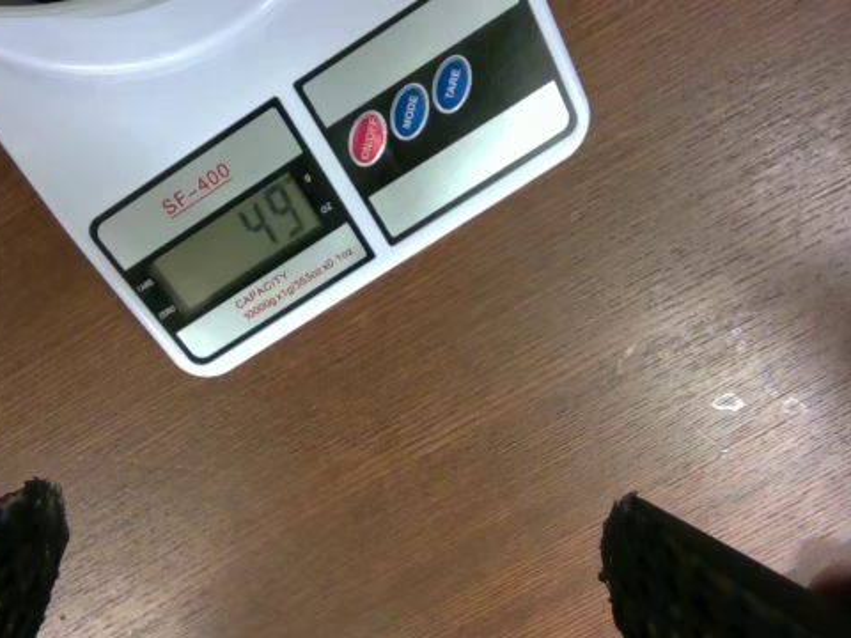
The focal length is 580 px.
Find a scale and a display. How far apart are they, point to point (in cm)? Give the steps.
Scale: pixel (256, 142), depth ≈ 16.7 cm
Display: pixel (263, 227), depth ≈ 17.5 cm
Gap in the image plane ≈ 2.3 cm
Depth gap = 17.5 - 16.7 = 0.8 cm
Straight-line distance = √(gap in the image plane² + depth gap²) = √(2.3² + 0.8²) = 2.4 cm
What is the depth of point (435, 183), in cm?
17.7
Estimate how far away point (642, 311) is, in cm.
20.8
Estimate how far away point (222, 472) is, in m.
0.216
